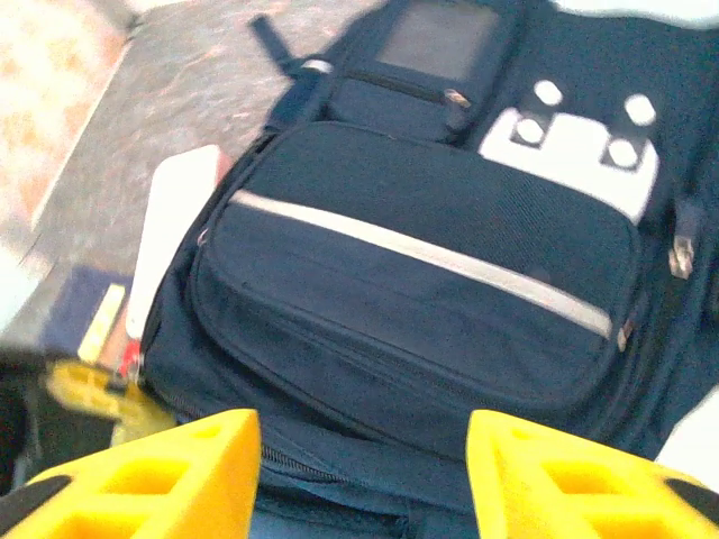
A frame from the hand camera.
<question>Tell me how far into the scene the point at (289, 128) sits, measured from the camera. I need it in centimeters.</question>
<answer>34.5cm</answer>
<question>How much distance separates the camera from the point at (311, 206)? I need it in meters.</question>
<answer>0.268m</answer>
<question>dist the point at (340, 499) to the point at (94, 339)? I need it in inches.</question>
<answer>14.8in</answer>
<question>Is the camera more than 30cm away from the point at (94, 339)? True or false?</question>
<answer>true</answer>
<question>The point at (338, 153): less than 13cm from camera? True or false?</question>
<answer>false</answer>
